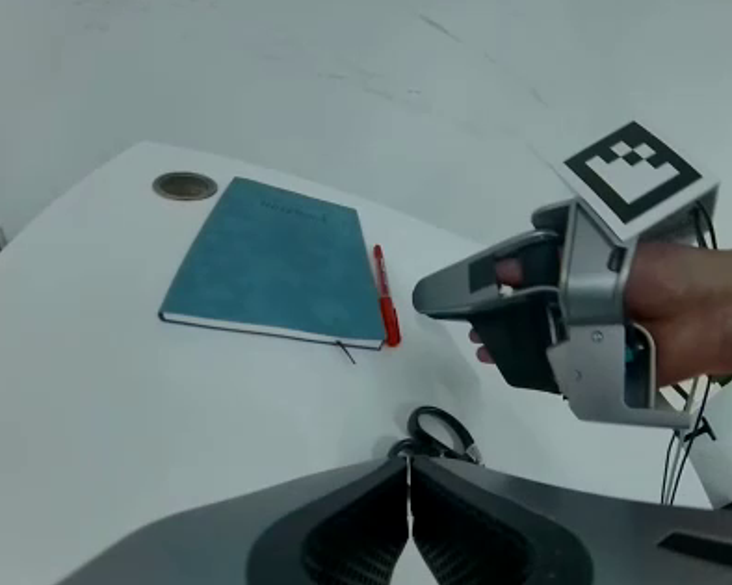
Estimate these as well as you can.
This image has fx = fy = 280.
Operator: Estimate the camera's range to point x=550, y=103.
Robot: about 49.4 cm
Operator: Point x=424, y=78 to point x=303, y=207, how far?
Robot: about 40.2 cm
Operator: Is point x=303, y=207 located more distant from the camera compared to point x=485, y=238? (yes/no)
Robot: no
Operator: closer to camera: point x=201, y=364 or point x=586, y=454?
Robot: point x=201, y=364
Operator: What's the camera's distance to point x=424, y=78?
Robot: about 47.4 cm
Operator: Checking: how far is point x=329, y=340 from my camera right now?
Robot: about 19.1 cm
